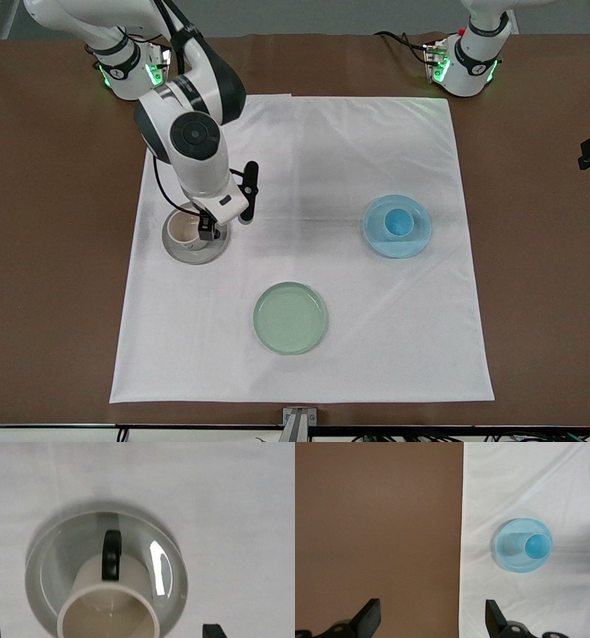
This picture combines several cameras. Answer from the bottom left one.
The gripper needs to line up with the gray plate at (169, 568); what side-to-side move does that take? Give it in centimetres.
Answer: 6.3 cm right.
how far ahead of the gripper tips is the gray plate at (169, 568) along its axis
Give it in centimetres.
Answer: Estimated 21.4 cm.
